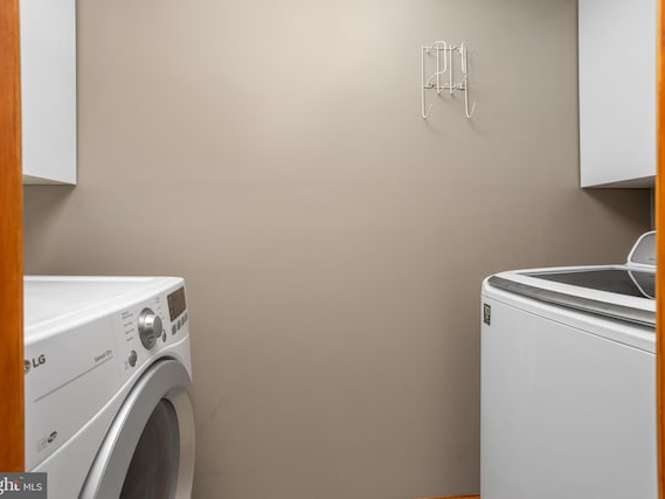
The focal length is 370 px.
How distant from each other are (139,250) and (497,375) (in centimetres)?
123

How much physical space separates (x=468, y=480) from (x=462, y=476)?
0.03 m

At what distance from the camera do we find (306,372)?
1.37m

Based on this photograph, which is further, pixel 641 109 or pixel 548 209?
pixel 548 209

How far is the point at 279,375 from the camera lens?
1.36 meters

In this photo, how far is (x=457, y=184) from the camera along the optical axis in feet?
4.59

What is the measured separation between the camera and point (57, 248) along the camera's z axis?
1.31 metres

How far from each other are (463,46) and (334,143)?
61 cm

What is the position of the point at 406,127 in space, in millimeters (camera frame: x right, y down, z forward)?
(276, -455, 1376)

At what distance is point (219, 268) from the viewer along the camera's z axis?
134 cm

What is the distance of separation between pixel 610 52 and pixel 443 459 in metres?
1.58

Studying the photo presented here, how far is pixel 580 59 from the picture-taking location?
1.41m

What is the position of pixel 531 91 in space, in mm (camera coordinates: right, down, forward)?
(772, -613, 1418)

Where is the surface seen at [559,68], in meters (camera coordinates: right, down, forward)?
(0.89, -0.71, 1.42)

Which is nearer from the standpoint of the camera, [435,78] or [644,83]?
[644,83]

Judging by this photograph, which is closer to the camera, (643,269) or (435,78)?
(643,269)

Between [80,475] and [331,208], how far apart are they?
1.03 m

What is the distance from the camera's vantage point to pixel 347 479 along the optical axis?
1364mm

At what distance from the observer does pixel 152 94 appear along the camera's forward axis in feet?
4.32

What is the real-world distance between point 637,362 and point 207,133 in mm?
1337

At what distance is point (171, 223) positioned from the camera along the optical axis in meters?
1.33
